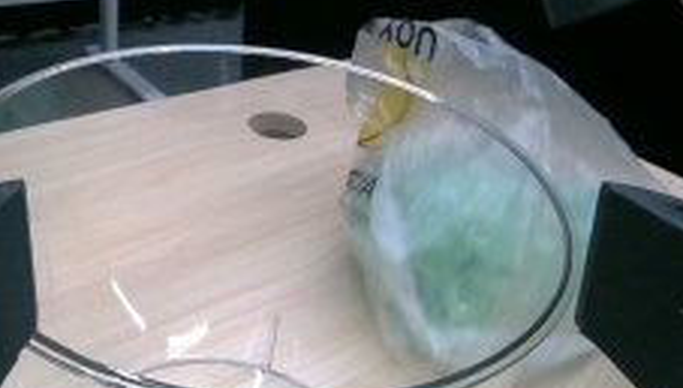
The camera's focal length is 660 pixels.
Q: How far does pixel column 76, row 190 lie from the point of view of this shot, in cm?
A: Around 19.9 cm.
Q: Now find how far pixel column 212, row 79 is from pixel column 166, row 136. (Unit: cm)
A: I'd say 2.4 cm.
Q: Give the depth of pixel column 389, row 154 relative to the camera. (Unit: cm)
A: Maybe 21.8 cm.
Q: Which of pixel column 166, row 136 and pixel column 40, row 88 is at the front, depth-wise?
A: The closer one is pixel column 40, row 88.
